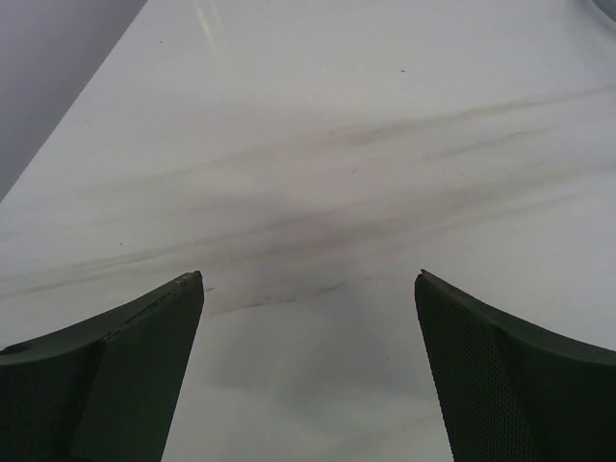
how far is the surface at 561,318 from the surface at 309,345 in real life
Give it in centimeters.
12.8 centimeters
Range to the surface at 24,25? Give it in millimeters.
306 millimeters
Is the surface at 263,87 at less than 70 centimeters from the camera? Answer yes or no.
yes
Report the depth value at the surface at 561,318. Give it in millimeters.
187 millimeters
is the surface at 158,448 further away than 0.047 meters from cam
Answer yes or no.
yes
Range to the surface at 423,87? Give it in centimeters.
26.9 centimeters
